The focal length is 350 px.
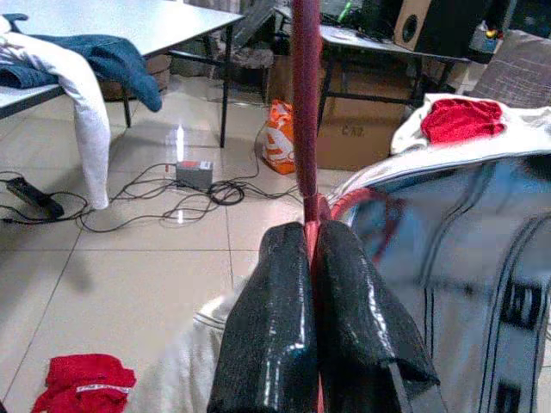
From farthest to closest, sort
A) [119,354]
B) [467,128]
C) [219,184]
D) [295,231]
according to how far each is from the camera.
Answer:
1. [219,184]
2. [119,354]
3. [467,128]
4. [295,231]

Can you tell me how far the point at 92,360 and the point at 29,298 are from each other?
0.310 m

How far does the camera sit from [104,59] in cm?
67.7

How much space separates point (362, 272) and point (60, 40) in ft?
2.723

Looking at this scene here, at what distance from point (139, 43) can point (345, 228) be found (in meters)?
0.982

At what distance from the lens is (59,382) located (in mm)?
812

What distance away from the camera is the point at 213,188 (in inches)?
62.37

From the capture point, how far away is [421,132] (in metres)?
0.781

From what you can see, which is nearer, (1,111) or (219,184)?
(1,111)

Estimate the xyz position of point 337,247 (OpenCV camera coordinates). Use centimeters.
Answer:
(1.3, 0.9, 7.7)

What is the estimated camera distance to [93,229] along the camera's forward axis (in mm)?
1264

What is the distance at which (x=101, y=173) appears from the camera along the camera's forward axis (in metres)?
0.710

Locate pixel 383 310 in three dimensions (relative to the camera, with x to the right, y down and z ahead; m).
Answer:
(0.019, 0.019, 0.062)

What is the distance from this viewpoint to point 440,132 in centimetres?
73.7

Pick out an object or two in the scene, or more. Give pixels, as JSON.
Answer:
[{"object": "power strip", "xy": [26, 196]}]

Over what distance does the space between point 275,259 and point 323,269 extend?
0.036 ft

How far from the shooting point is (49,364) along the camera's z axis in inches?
33.42

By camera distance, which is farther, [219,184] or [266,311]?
[219,184]
